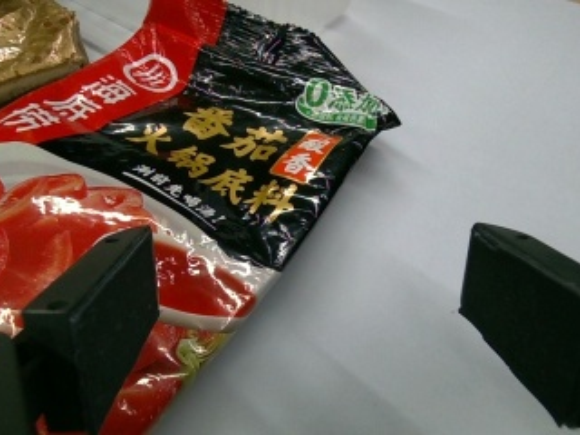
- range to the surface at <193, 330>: 4.3 inches
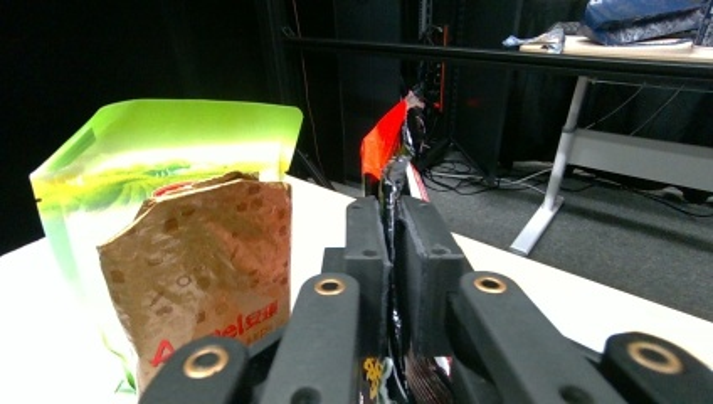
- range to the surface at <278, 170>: 10.8 inches
